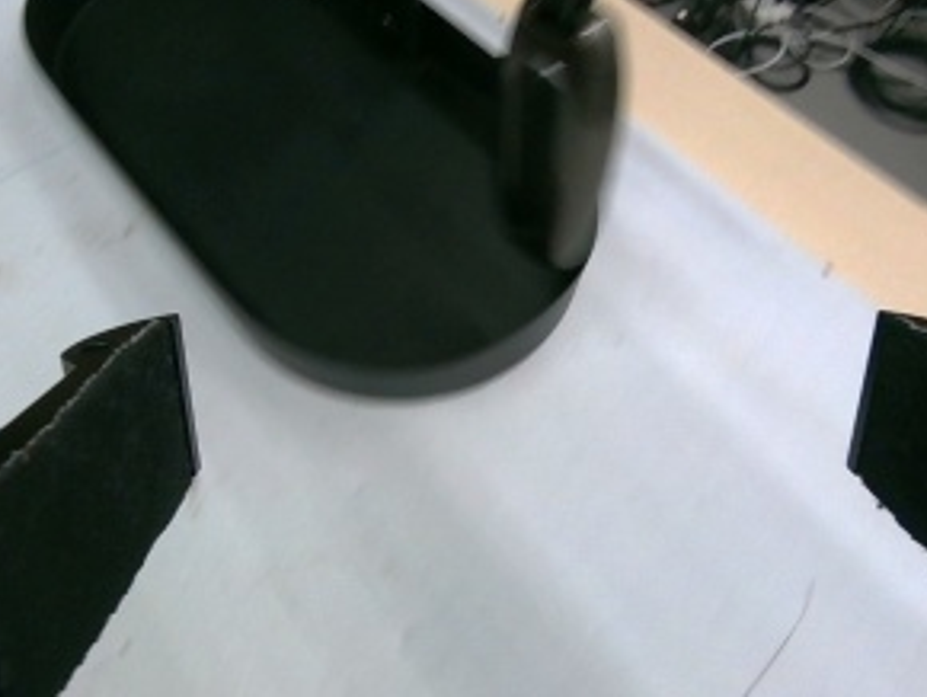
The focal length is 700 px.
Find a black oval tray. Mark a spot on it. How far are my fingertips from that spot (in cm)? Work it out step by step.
Where the fingertips would meet: pixel (501, 353), depth ~ 11.2 cm
Black oval tray: pixel (298, 139), depth ~ 31.0 cm
Forward = object depth - fingertip depth = 31.0 - 11.2 = 19.8 cm
Right of the fingertips ~ -7.5 cm
Down from the fingertips ~ -8.4 cm
Straight-line distance = sqrt(forward**2 + right**2 + down**2) = sqrt(19.8**2 + (-7.5)**2 + (-8.4)**2) = 22.8 cm
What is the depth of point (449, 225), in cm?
28.9
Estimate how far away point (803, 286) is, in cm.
28.2
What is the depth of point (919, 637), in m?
0.220
